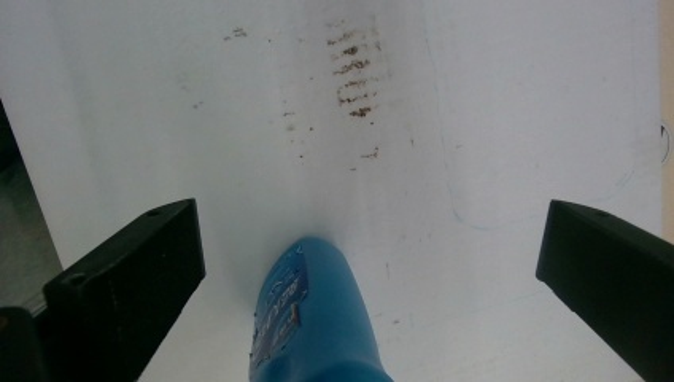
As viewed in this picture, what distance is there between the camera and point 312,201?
0.877 ft

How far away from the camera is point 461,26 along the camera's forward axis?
0.863 ft

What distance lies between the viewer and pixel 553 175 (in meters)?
0.29

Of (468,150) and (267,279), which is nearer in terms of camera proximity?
(267,279)

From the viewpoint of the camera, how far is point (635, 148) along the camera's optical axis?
300 mm

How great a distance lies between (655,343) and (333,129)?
0.22 meters

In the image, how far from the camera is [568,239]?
0.09 m

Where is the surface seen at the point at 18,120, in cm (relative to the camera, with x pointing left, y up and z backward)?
(21.4, 4.7, -23.1)

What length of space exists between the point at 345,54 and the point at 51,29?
0.644 feet

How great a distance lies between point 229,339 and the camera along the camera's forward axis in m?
0.28

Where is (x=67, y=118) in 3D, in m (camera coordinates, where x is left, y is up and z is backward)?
(0.184, 0.049, -0.235)

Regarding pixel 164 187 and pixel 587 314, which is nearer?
pixel 587 314

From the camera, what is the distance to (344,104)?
0.26 m

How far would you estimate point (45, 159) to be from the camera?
0.24 metres

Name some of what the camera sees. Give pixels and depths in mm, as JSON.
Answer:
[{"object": "bottle", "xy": [313, 317], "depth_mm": 168}]

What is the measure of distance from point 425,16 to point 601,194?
0.719 feet

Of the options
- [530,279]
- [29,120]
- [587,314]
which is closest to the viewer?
[587,314]

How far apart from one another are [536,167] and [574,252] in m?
0.24
